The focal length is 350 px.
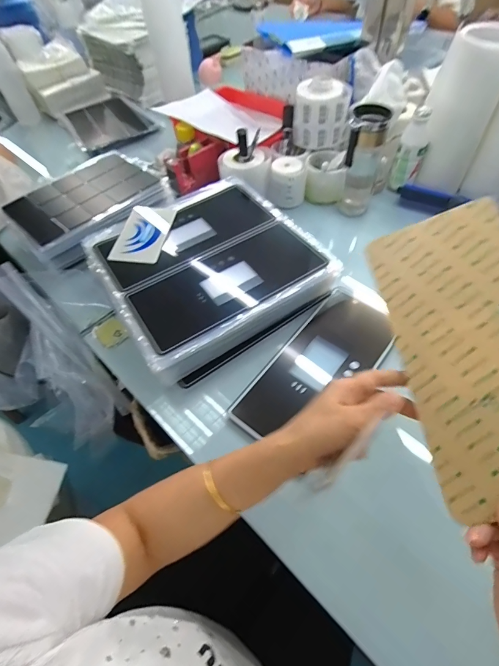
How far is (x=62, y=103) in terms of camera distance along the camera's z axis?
3.362ft

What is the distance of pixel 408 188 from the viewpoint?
727mm

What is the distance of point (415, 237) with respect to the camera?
38.1cm

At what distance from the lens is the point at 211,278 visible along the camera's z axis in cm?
54.2

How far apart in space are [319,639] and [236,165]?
803mm

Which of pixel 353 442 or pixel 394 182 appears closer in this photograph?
pixel 353 442

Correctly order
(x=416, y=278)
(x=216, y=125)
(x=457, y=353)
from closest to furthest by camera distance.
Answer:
(x=457, y=353), (x=416, y=278), (x=216, y=125)

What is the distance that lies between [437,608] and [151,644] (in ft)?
1.229

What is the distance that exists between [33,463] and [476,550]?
0.693m

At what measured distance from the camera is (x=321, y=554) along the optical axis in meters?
0.495

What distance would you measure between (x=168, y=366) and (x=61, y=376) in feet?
0.798

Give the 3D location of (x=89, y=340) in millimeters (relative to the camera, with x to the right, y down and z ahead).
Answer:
(-257, 11, 567)

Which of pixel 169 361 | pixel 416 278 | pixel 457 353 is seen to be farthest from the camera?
pixel 169 361

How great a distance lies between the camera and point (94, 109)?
40.51 inches

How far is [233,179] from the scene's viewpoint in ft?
2.230

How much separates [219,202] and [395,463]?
21.43 inches

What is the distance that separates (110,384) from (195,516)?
38.8 centimetres

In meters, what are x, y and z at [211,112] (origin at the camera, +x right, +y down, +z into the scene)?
(-0.091, -0.534, 0.855)

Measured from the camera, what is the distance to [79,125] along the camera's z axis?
103.1cm

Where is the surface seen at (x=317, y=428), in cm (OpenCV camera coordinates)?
(6.3, 8.9, 33.0)

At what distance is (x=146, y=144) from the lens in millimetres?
962

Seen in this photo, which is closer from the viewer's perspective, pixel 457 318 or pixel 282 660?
pixel 457 318

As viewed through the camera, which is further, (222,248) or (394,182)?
(394,182)
